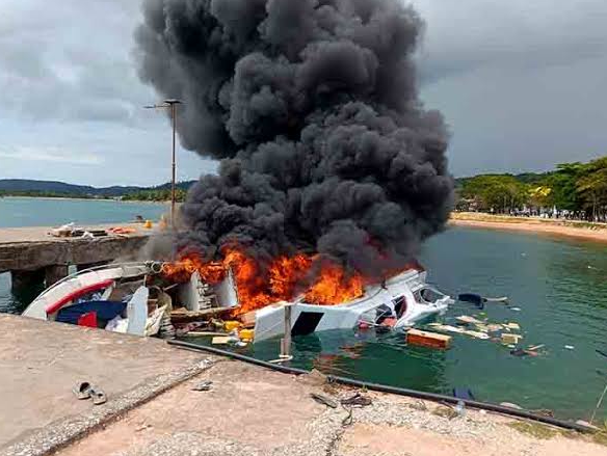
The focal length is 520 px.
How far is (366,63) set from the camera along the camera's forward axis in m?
27.3

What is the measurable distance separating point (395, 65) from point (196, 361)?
2469 cm

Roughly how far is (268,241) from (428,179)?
28.3 feet

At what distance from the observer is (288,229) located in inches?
997

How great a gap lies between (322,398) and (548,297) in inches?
1045

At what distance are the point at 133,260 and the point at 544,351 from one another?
68.4 ft

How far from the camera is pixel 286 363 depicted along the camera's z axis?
50.9 ft

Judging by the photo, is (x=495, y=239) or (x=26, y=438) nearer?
(x=26, y=438)

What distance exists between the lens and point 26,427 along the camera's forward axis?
7.37m

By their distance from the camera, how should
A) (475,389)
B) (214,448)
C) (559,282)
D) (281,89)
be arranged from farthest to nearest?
(559,282), (281,89), (475,389), (214,448)

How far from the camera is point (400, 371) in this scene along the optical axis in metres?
16.9

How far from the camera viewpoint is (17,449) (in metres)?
6.74

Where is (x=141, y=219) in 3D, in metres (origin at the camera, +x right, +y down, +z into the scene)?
(-15.36, -0.80, 49.08)

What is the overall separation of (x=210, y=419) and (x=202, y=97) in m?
26.6

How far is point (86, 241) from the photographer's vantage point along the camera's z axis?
27.6 metres

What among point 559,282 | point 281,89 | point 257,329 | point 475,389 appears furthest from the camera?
point 559,282

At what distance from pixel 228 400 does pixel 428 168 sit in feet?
63.2

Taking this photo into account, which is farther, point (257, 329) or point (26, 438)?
point (257, 329)

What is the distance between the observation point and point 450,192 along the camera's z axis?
27299mm

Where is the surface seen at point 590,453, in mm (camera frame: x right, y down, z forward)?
(3959, 3106, 7119)

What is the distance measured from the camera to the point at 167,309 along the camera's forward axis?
67.2 feet

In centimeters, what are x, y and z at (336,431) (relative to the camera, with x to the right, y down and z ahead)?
(47, 292, 741)
